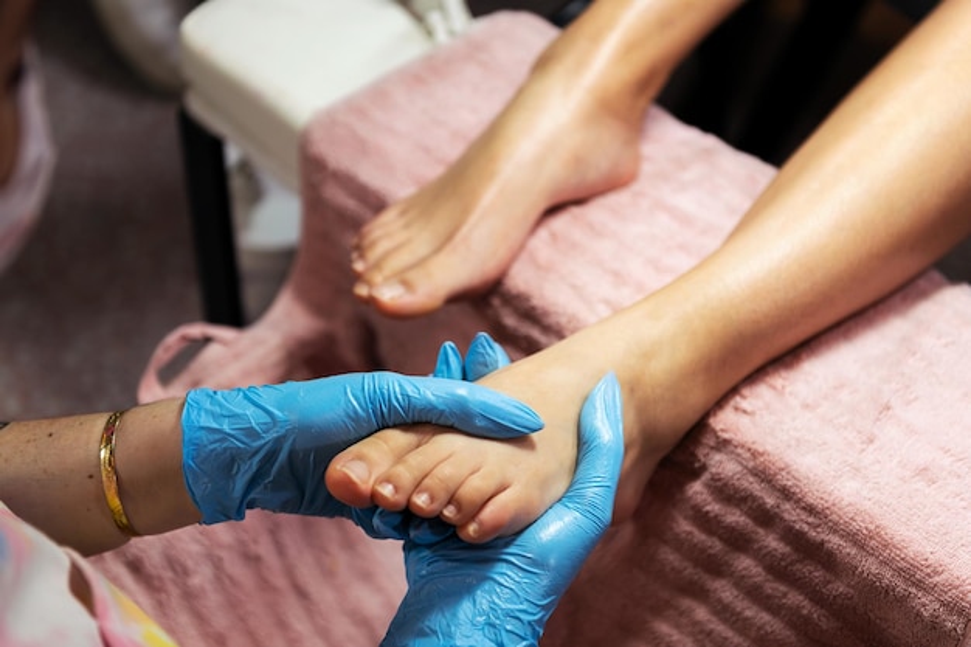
Q: In this picture, how far from the camera is the gold bracelet?
A: Its depth is about 750 millimetres.
Q: From where this photo was taken, how far away is the surface at (559, 314)?
A: 844 millimetres from the camera.
Q: How far from the camera would you say the blue latex glove at (312, 432) is?
A: The depth is 730 millimetres.
Q: Estimate how far from the lens the black metal leg at (211, 222) is.
A: Estimated at 1145 millimetres.
Q: If I'm looking through this camera, how far away is the surface at (763, 241)?
A: It's about 817 millimetres away.
